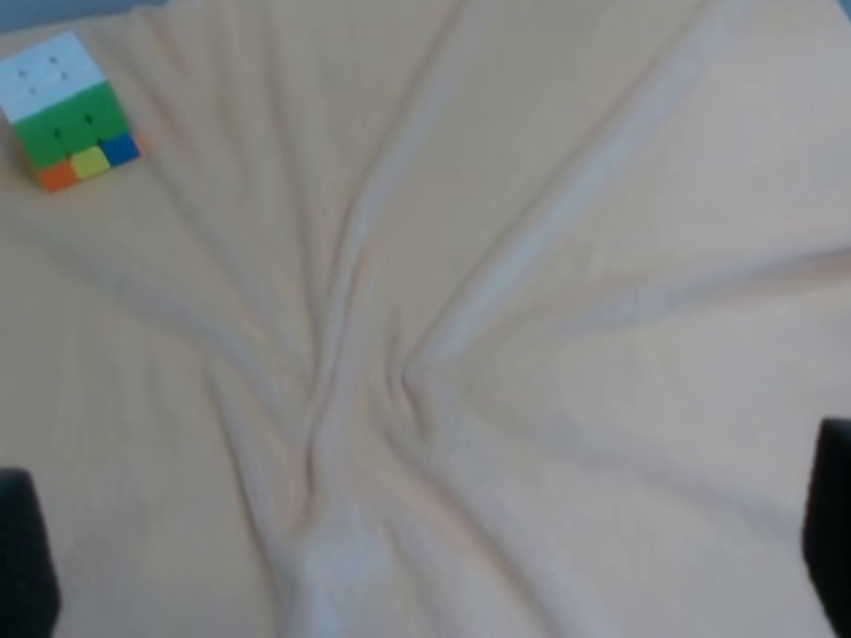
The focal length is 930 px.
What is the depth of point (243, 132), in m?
0.546
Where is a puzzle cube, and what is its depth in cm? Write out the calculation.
Location: (66, 109)
Opposite edges: (32, 46), (92, 176)
Span in pixels = √((92 - 32)² + (176 - 46)²) = 143 px
Actual span ≈ 7.7 cm
Distance = focal length × actual span / span in pixels = 930 × 7.7 / 143 = 50.1 cm
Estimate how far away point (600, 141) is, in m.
0.520
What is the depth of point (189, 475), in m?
0.419
